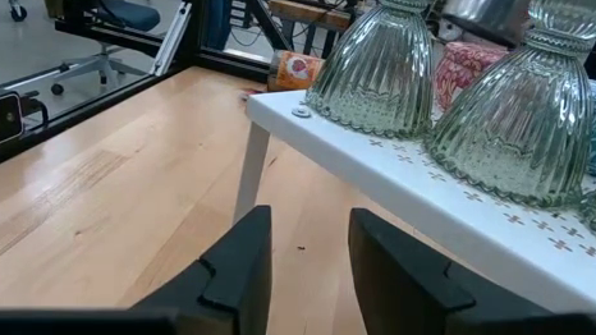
Estimate how far from the lens point column 264, row 226 is.
9.2cm
Estimate depth: point column 549, row 206.
16.6cm
What's the distance to point column 545, row 194 from the camera position?
16.5cm
